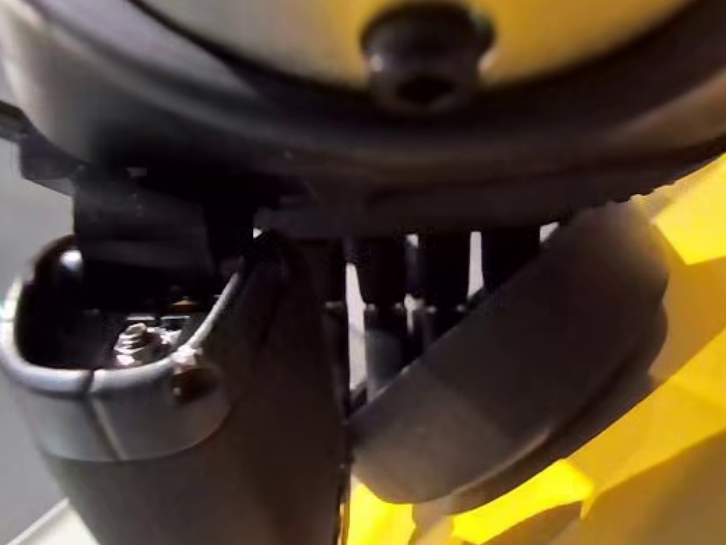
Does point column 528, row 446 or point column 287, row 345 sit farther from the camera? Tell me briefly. The more distant is point column 528, row 446.
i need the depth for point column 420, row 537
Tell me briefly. That's 5.3 inches.
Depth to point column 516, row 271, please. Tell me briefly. It's about 3.3 inches away.
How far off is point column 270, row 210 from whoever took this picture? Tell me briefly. It's 2.5 inches away.
